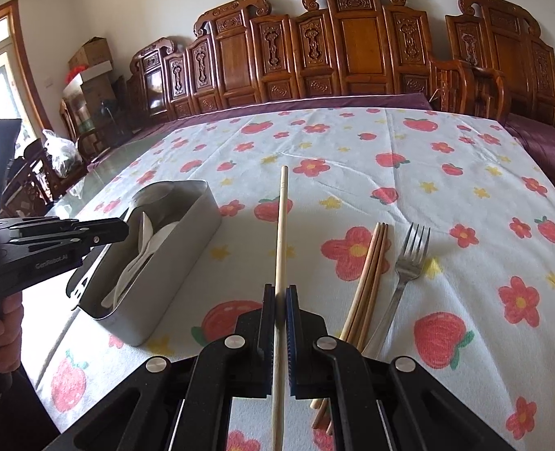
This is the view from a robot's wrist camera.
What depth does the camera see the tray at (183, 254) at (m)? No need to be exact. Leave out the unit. 0.25
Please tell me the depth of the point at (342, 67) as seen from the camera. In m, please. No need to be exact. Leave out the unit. 1.02
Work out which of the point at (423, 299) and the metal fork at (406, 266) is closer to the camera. point at (423, 299)
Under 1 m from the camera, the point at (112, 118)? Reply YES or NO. NO
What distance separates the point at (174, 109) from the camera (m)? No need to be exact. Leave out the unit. 1.51
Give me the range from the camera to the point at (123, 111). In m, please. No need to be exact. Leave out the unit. 1.61
